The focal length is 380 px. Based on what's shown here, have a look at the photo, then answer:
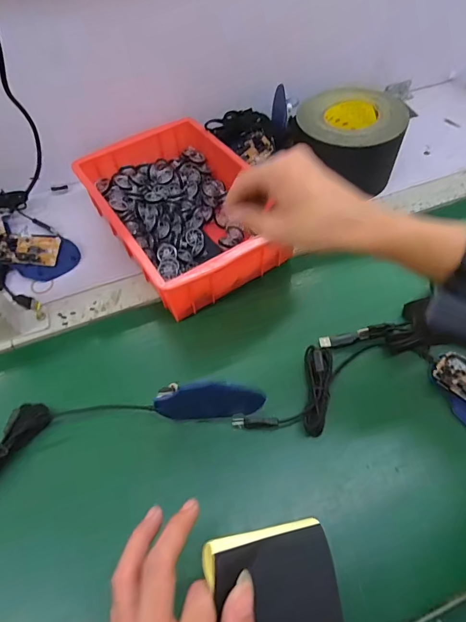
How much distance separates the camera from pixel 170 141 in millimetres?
608

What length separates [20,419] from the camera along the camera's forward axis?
40.5 centimetres

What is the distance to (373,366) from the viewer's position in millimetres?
439

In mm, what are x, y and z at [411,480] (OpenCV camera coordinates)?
(176, 167, 376)

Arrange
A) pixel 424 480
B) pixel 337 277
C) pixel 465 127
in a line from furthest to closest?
pixel 465 127
pixel 337 277
pixel 424 480

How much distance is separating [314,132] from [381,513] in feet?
1.538

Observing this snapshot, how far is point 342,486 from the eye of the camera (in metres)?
0.375

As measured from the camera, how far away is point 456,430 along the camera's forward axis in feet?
1.315

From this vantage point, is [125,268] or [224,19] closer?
[125,268]

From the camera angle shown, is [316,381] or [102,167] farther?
[102,167]

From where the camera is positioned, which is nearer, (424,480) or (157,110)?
(424,480)

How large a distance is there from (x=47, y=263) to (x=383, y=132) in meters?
0.500

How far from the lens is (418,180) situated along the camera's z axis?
63.3cm

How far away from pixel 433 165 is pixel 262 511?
60.9 cm

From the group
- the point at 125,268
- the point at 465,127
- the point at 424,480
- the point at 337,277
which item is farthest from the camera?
the point at 465,127

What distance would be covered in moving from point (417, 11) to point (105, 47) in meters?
0.563

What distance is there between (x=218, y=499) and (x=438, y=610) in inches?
8.16

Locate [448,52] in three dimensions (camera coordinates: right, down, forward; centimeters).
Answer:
(41.5, -49.6, 73.4)

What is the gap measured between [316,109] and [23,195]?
1.495 ft

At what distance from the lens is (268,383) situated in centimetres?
45.4

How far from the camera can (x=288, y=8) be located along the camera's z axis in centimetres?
69.4

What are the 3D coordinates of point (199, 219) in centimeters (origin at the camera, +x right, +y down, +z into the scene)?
(-5.0, -13.5, 56.5)

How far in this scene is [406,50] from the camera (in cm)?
73.0
